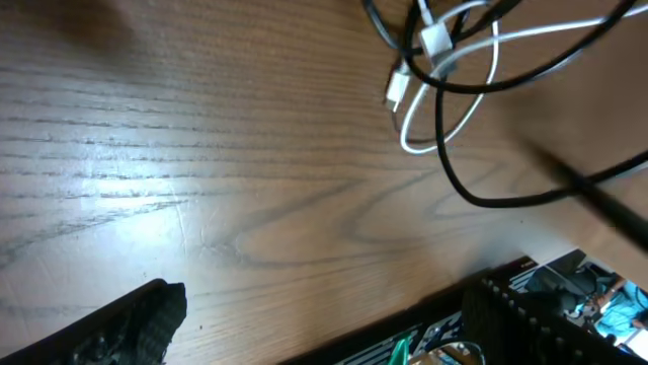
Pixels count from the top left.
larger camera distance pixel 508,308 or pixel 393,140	pixel 393,140
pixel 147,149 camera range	0.14 m
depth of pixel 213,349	0.24 m
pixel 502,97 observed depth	0.27 m
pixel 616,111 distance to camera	0.43 m
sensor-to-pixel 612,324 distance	2.77 m
